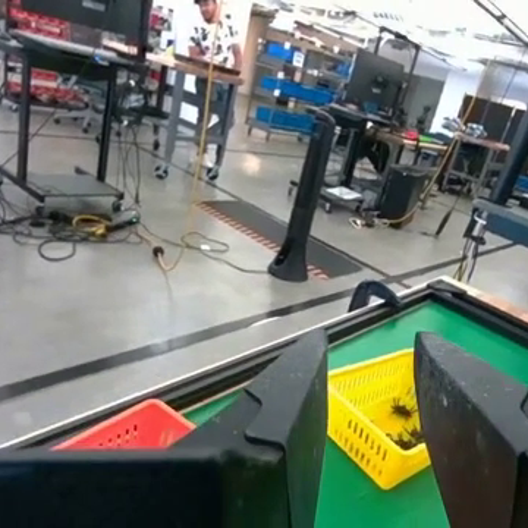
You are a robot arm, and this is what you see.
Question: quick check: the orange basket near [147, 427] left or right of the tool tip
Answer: left

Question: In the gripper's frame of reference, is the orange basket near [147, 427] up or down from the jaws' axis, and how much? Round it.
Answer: down by 17 cm

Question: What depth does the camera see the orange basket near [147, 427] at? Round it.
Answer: 34 cm

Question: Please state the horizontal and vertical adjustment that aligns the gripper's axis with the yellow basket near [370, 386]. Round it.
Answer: right by 3 cm, down by 23 cm

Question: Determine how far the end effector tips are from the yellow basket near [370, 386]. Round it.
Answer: 40 cm

